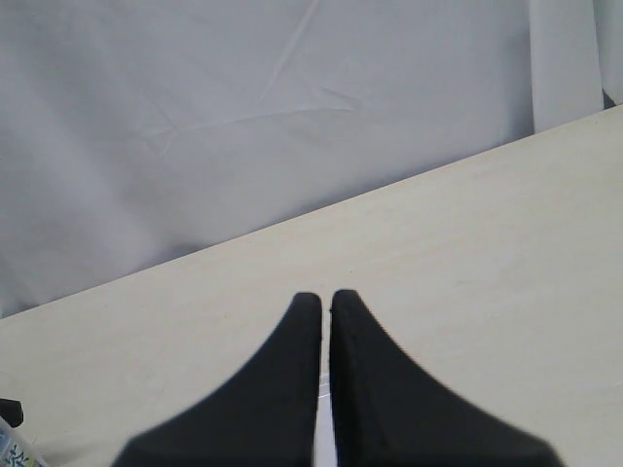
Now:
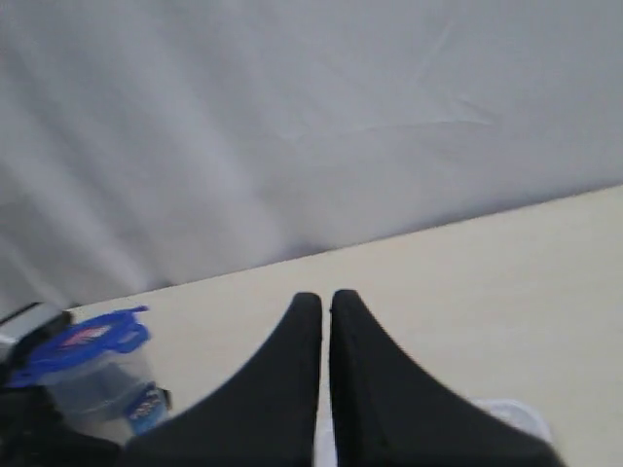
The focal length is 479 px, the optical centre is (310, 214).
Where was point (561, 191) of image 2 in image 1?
[415, 168]
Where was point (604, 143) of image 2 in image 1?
[446, 121]
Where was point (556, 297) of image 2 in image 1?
[413, 265]
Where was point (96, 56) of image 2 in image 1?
out of view
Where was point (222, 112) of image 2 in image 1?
[67, 110]
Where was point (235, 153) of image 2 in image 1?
[88, 154]
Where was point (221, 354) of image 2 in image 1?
[90, 373]
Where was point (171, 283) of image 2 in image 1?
[32, 305]
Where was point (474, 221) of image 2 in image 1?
[342, 204]
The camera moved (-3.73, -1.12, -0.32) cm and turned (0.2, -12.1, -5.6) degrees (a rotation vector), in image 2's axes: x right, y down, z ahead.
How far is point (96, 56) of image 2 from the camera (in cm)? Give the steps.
In image 1: out of view, so can't triangulate
Depth ≈ 66.1 cm
